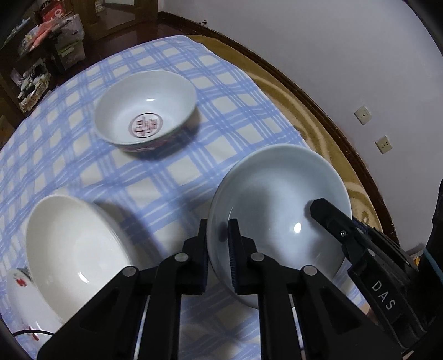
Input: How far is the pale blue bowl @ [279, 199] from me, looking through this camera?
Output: 13.8 centimetres.
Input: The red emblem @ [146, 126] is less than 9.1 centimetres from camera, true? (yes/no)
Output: No.
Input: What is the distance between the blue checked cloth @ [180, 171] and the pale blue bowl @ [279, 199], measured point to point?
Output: 10.8 centimetres.
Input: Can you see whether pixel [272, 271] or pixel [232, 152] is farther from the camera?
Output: Pixel [232, 152].
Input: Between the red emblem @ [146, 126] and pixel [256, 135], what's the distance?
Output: 14.4 centimetres.
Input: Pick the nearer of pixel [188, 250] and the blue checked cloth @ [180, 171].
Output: Pixel [188, 250].
